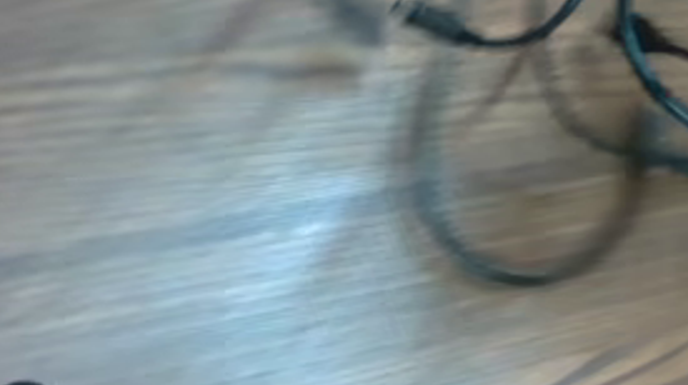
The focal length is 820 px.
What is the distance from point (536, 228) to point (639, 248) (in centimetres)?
5.2

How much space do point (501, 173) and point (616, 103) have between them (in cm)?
7.5

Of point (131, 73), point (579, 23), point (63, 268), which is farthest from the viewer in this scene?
point (579, 23)

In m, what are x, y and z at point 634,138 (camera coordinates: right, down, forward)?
(0.143, -0.026, 0.385)

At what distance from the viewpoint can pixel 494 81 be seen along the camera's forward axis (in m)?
0.381

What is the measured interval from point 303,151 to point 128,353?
0.345ft

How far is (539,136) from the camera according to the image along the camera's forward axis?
37.6 cm

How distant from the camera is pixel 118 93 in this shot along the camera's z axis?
1.145 ft

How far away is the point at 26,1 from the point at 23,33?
1.5cm

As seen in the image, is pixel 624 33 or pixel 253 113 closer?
pixel 253 113

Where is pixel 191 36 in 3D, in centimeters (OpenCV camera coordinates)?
(-6.4, -6.8, 36.1)

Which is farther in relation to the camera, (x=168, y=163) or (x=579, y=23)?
(x=579, y=23)

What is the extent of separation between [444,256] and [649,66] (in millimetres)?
152

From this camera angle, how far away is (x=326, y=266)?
343 millimetres

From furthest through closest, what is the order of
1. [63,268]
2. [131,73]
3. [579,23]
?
[579,23]
[131,73]
[63,268]

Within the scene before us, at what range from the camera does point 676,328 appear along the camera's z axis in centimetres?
36.0

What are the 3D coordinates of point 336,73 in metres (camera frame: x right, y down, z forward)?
(-0.002, -0.053, 0.367)

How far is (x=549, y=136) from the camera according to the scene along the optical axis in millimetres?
377

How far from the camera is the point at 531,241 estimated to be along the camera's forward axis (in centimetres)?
36.1

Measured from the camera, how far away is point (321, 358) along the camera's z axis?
333 mm

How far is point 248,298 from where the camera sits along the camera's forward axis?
1.098ft

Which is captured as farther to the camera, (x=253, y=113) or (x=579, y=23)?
(x=579, y=23)

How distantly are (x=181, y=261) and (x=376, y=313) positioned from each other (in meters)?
0.080
